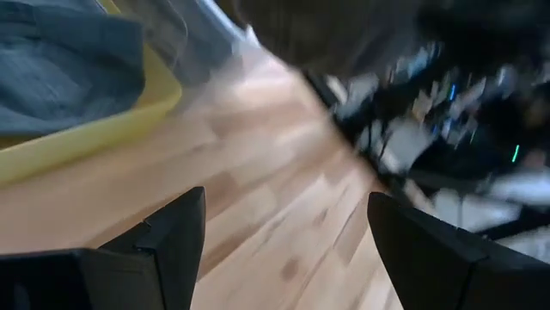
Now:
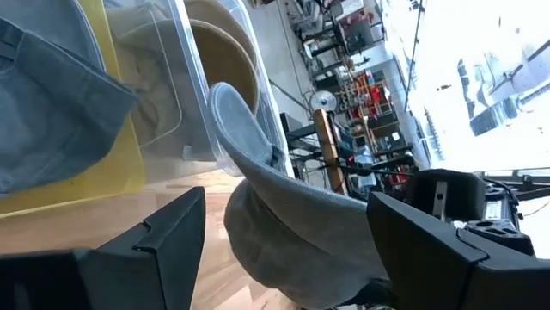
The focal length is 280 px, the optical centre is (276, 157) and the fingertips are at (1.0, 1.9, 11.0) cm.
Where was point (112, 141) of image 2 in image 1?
[142, 70]
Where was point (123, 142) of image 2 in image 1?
[153, 69]
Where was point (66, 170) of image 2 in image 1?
[121, 108]
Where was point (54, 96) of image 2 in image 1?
[80, 51]
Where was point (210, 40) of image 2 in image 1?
out of view
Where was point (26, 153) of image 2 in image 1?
[86, 103]
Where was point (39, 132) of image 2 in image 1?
[86, 85]
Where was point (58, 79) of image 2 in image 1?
[74, 34]
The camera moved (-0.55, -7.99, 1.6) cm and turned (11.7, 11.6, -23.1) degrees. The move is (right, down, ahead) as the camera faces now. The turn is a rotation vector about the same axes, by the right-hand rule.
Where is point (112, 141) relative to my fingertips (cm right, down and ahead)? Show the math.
Match in image 1: (142, 70)
Lens distortion: small
Corrected for the turn = (142, 70) rotated by (-11.7, -11.6, 23.1) degrees = (115, 64)
Parallax in y = 64 - 141 = -77 px
Pixels from centre = 64 - 157 = -93 px
Depth = (focal length * move down - pixels from centre * move ahead) / parallax = (280 * (-7.99) - (-93) * 1.6) / (-77) = (-2237.2 - (-148.8)) / (-77) = -2088.4 / (-77) = 27.1 cm
Right of the camera ~ -16.1 cm
Down from the camera ~ -1.5 cm
From the fingertips = (right, down, depth) - fingertips = (-16.1, -1.5, 27.1) - (1.0, 1.9, 11.0) = (-17.1, -3.4, 16.1) cm
Between the fingers? no
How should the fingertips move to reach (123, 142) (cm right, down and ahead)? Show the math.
Match in image 1: (153, 69)
Lens distortion: small
Corrected for the turn = (153, 69) rotated by (-11.7, -11.6, 23.1) degrees = (127, 68)
Parallax in y = 68 - 142 = -74 px
Pixels from centre = 68 - 157 = -89 px
Depth = (focal length * move down - pixels from centre * move ahead) / parallax = (280 * (-7.99) - (-89) * 1.6) / (-74) = (-2237.2 - (-142.4)) / (-74) = -2094.8 / (-74) = 28.3 cm
Right of the camera ~ -15.7 cm
Down from the camera ~ -1.5 cm
From the fingertips = (right, down, depth) - fingertips = (-15.7, -1.5, 28.3) - (1.0, 1.9, 11.0) = (-16.7, -3.4, 17.3) cm
Between the fingers? no
